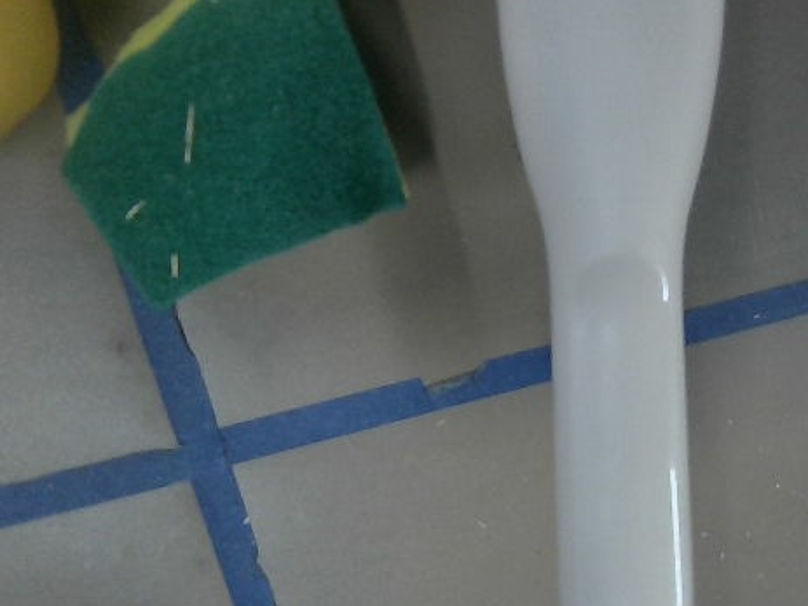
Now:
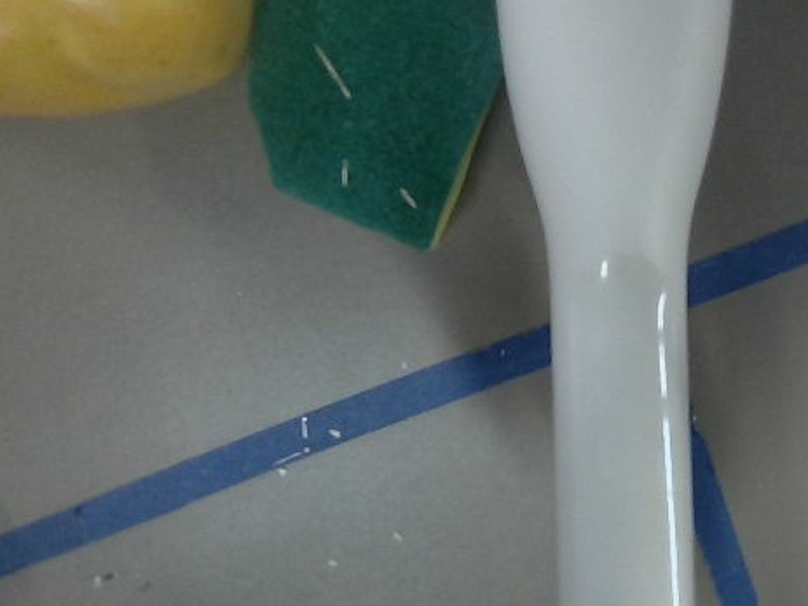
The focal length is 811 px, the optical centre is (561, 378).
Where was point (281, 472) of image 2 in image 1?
out of view
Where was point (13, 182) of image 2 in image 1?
out of view
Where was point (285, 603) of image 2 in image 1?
out of view
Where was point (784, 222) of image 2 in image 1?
[358, 387]
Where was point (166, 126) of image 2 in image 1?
out of view
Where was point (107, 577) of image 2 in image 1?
out of view
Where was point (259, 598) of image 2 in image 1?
out of view
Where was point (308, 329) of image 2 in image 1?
out of view
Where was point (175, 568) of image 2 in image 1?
out of view
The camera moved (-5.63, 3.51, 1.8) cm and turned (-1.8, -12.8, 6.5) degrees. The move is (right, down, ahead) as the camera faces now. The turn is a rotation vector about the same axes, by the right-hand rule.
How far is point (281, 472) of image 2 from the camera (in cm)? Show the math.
In image 1: out of view, so can't triangulate
Estimated depth ≈ 19.3 cm
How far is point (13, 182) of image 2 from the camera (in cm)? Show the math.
In image 1: out of view, so can't triangulate
Estimated depth ≈ 17.0 cm
